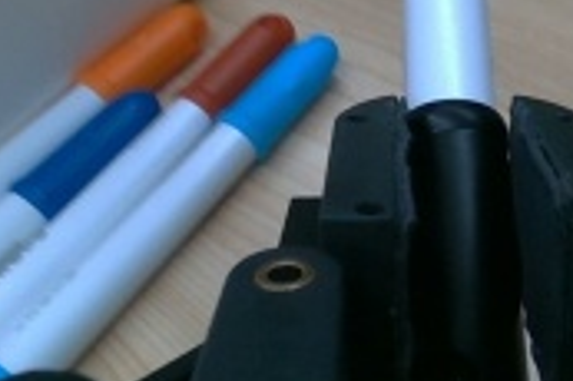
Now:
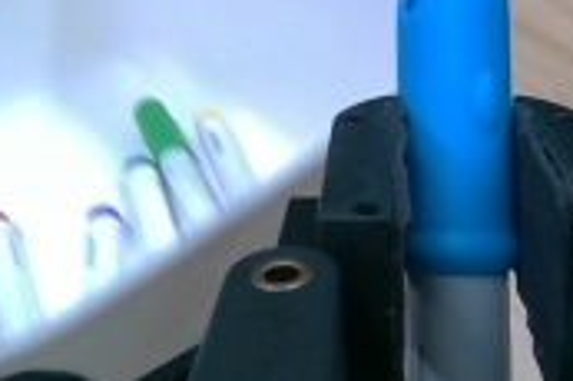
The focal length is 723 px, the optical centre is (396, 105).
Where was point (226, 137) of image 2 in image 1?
out of view
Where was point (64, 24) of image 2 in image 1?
out of view
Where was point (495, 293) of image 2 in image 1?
moved
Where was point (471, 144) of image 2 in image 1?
moved
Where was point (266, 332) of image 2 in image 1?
on the gripper
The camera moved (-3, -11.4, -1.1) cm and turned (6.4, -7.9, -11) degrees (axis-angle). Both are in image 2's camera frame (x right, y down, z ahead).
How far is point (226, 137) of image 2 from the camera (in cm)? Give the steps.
Match in image 1: out of view, so can't triangulate
Depth: about 34.4 cm
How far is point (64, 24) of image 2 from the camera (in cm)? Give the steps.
Match in image 1: out of view, so can't triangulate
Depth: about 37.3 cm
